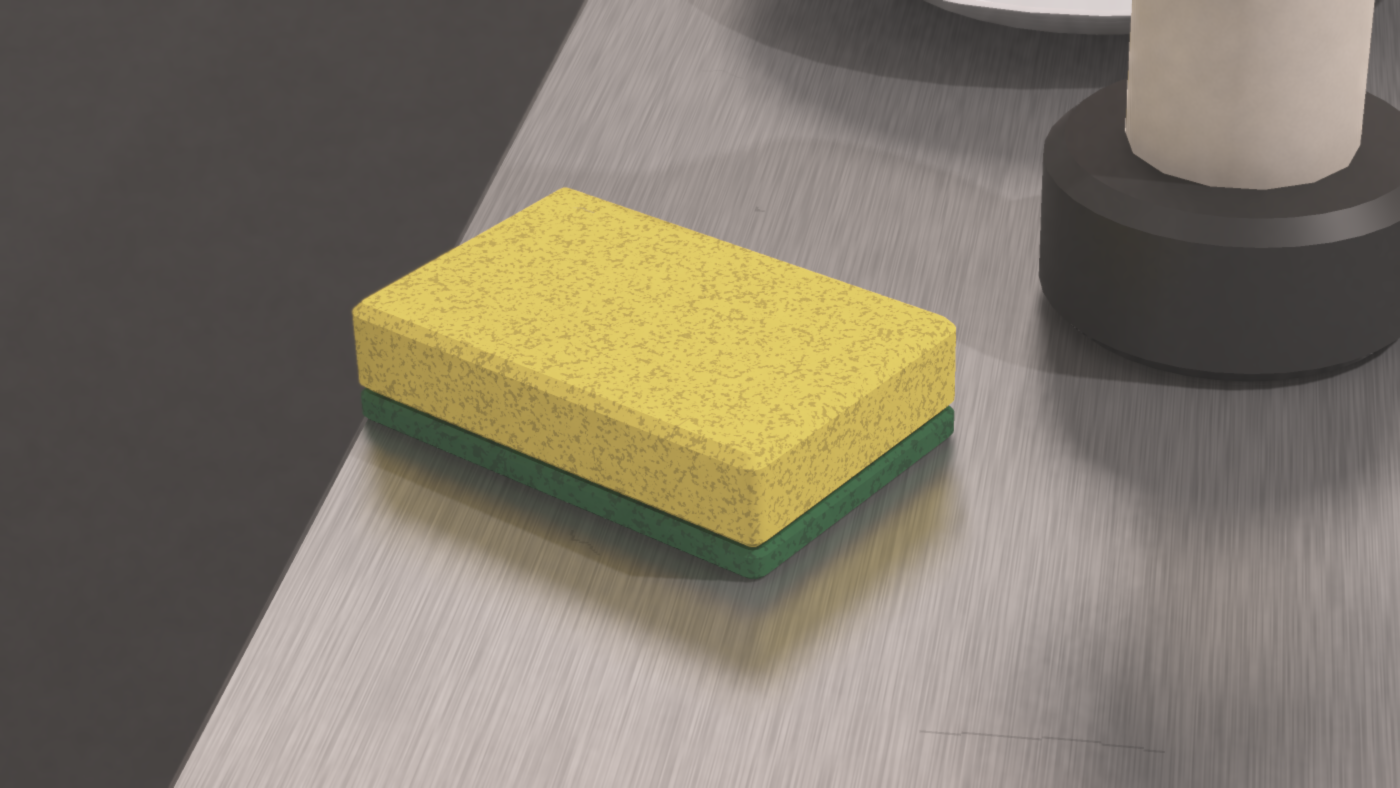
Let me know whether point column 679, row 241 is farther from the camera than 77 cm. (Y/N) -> N.
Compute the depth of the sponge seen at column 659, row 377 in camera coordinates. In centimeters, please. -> 51.1 cm.
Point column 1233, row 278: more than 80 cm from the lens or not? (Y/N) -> N.
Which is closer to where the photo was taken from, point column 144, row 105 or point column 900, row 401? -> Point column 900, row 401.
